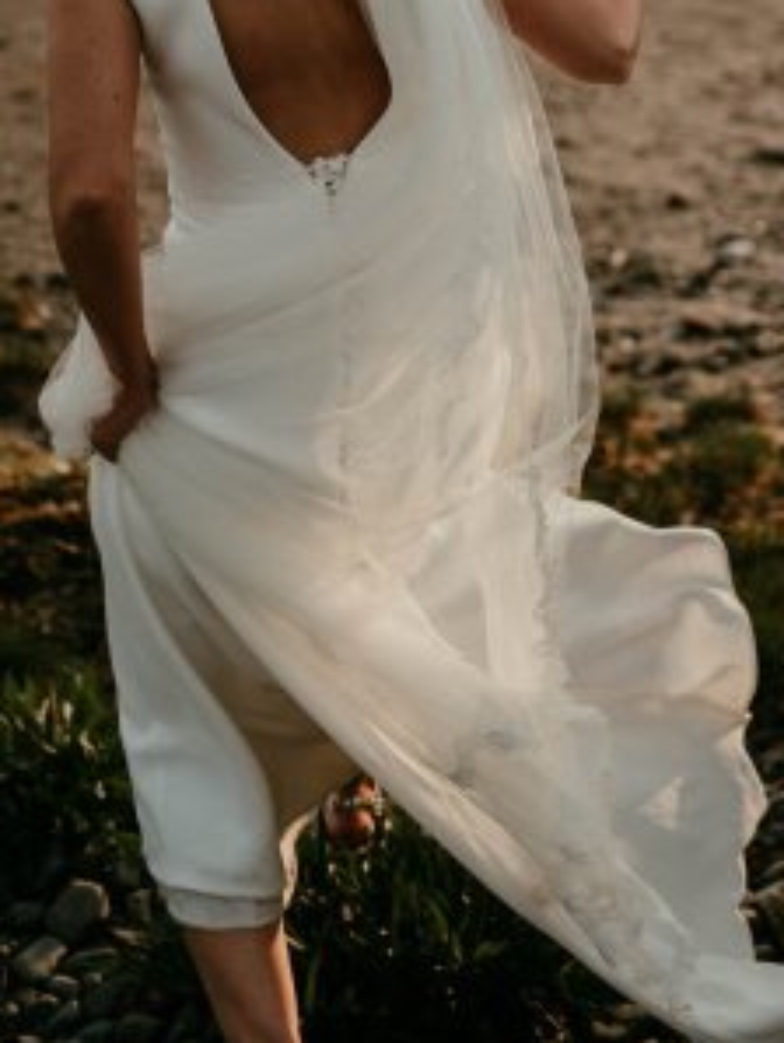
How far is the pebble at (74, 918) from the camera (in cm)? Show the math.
Edges: (103, 886), (54, 938)
Actual size ≈ 14.1 cm
Apparent size = √((103 - 54)² + (938 - 886)²) = 71 px
Focal length ≈ 2220 px
Distance from the camera = focal length · actual size / apparent size = 2220 · 14.1 / 71 = 440.9 cm
